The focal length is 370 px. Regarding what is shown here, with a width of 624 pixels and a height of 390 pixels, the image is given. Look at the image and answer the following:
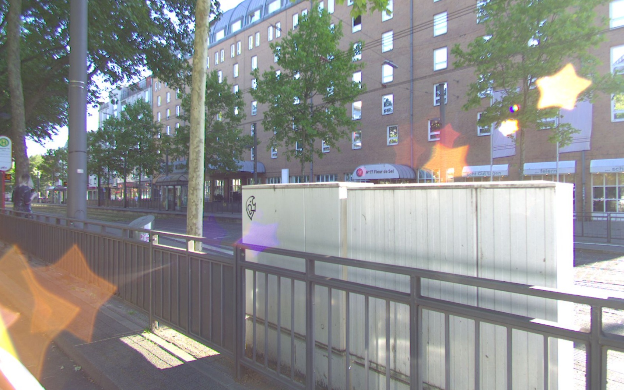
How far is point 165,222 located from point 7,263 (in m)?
16.5

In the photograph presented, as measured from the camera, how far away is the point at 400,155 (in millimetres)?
31742

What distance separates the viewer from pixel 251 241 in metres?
13.1

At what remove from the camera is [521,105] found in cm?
1467

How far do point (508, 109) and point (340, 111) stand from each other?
8.48m

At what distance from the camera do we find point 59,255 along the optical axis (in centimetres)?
589

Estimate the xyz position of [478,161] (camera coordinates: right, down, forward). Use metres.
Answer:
(12.33, -2.44, 27.41)

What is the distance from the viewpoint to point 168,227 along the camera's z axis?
19563mm

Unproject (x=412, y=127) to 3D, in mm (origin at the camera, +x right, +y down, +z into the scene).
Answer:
(8418, -5518, 30920)

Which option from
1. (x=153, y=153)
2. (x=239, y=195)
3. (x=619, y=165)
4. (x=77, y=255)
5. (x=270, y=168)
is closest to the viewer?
(x=239, y=195)

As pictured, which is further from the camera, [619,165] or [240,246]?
[619,165]

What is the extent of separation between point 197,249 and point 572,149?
1984 centimetres

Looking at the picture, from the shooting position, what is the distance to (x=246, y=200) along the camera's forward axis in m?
3.08

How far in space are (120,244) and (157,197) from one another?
58269 mm

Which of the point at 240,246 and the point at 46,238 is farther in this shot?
the point at 240,246

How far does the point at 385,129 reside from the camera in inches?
1290

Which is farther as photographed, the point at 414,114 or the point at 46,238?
the point at 414,114

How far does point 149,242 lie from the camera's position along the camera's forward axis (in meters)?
5.55

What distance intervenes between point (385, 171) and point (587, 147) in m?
13.4

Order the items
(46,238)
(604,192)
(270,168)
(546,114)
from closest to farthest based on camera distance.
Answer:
(46,238)
(546,114)
(604,192)
(270,168)

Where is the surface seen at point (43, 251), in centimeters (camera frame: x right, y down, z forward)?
(-488, 100, 663)

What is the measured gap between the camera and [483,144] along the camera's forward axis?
27.1 metres

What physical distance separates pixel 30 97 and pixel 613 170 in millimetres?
34267
